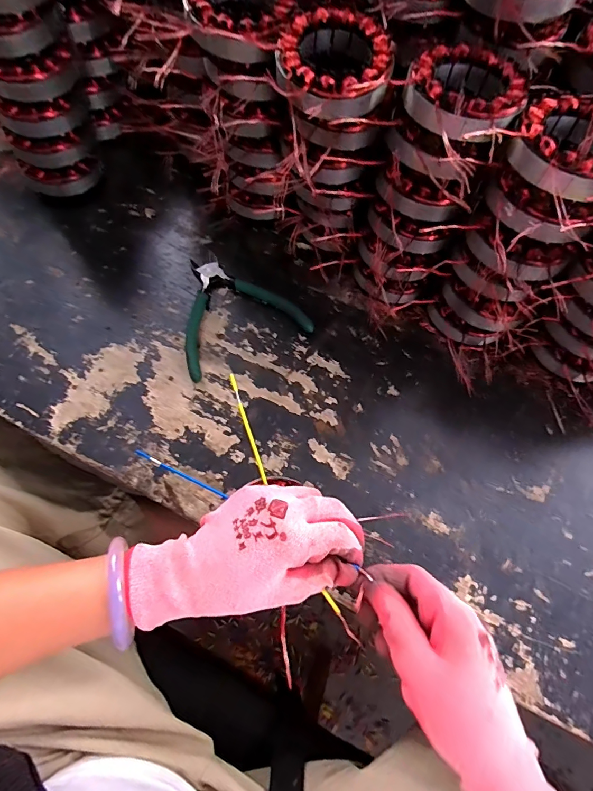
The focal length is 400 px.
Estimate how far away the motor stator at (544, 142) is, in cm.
28.7
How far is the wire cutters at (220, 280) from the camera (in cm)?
41.7
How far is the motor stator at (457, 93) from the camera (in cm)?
30.0
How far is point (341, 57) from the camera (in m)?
0.29
